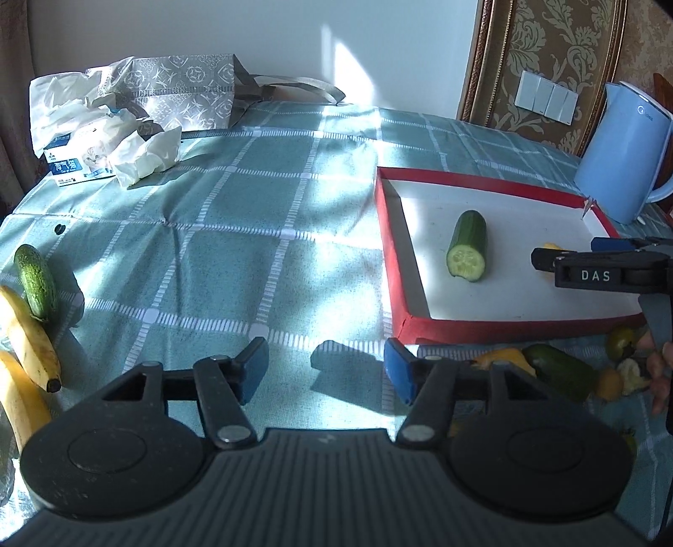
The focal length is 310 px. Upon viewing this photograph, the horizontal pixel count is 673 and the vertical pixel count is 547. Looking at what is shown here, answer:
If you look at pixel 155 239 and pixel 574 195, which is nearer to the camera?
pixel 155 239

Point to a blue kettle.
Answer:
(618,156)

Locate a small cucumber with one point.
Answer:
[36, 282]

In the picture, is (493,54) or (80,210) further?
(493,54)

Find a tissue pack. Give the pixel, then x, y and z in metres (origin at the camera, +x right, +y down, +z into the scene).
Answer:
[84, 164], at (-0.337, -0.142, 0.323)

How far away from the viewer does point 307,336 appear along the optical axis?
0.21m

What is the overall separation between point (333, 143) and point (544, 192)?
11.42 inches

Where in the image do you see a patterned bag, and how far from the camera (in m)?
[185, 93], 0.395 m

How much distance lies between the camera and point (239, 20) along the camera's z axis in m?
0.54

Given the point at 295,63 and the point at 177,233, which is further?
the point at 295,63

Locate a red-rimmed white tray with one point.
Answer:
(389, 253)

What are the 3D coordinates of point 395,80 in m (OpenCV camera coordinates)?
(0.161, -0.434, 0.625)

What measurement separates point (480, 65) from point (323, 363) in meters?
0.64

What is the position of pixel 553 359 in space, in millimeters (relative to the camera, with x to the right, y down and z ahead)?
(161, 65, 171)

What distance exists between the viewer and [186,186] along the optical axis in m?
0.33

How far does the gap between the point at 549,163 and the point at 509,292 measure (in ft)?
1.29

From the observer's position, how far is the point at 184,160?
374mm

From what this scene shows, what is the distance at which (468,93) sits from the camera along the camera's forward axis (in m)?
0.54

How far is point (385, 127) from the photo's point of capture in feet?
1.53

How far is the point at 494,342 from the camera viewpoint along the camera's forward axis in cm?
20.1

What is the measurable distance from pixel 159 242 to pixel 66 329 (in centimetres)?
12.1

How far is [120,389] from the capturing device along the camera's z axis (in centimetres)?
7.3
